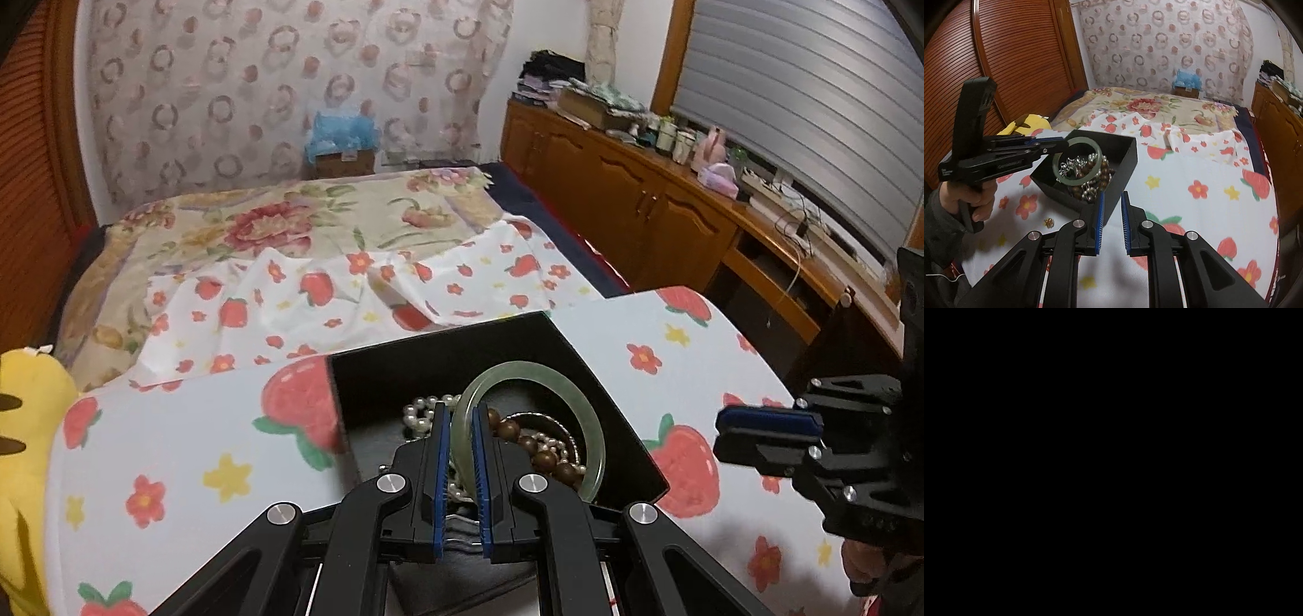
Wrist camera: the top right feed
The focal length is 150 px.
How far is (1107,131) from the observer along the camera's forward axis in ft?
2.310

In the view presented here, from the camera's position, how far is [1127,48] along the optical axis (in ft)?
4.966

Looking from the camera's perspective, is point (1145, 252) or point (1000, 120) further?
point (1000, 120)

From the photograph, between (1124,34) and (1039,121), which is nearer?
(1039,121)

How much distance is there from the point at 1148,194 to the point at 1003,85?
0.999 meters

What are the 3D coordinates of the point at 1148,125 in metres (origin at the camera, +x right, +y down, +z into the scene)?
(0.197, -0.192, 0.769)

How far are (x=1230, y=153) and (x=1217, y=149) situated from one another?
73 millimetres

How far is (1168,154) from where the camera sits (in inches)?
10.35

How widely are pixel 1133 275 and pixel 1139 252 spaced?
0.112 meters

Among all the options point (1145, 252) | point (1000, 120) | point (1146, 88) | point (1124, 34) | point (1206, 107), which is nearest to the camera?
point (1145, 252)

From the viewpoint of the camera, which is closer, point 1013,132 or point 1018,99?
point 1013,132

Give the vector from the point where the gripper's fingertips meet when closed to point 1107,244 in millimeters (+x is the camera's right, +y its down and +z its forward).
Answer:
(-9, 75, 40)

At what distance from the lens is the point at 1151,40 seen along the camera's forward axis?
51.81 inches

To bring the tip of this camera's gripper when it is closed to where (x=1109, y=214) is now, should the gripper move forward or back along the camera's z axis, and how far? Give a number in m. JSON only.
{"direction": "forward", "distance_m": 0.061}

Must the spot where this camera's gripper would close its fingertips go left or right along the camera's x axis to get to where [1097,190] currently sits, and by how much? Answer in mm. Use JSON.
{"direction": "left", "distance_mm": 23}

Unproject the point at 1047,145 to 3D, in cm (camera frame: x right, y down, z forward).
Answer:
(-8.5, -1.9, 17.4)

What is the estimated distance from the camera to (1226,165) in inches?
8.39

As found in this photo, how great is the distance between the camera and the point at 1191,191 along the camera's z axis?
200mm

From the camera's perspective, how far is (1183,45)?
120.4cm

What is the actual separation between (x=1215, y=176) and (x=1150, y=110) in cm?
86.5

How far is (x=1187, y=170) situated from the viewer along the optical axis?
0.750 ft

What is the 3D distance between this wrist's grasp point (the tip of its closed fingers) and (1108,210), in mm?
66

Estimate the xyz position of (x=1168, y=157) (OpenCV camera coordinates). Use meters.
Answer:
(0.104, -0.005, 0.258)

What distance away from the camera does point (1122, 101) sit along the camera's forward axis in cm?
115.7

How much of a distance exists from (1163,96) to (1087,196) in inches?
45.63

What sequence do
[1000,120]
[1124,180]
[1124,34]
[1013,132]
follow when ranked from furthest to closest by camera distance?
1. [1124,34]
2. [1000,120]
3. [1013,132]
4. [1124,180]

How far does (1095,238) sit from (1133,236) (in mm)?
21
